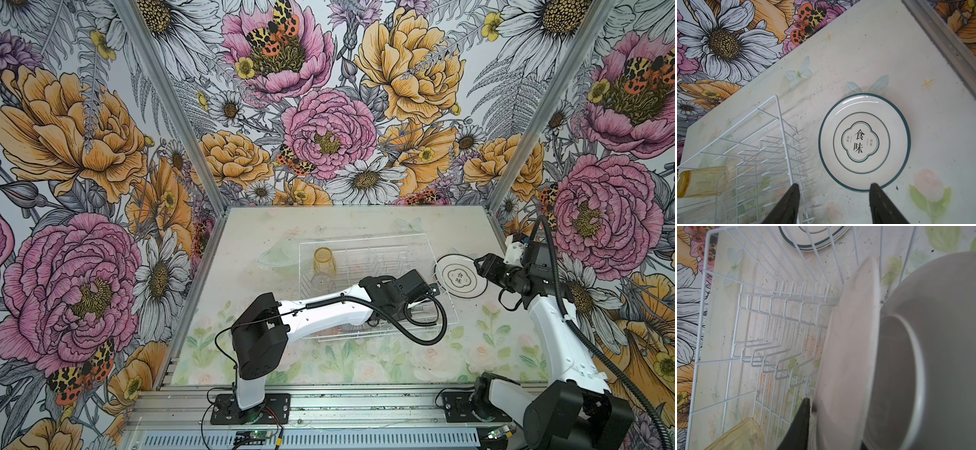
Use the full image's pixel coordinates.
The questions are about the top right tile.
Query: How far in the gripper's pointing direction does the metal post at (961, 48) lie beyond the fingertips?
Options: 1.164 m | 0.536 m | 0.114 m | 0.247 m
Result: 0.247 m
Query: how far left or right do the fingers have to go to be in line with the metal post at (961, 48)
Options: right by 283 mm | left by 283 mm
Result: right by 283 mm
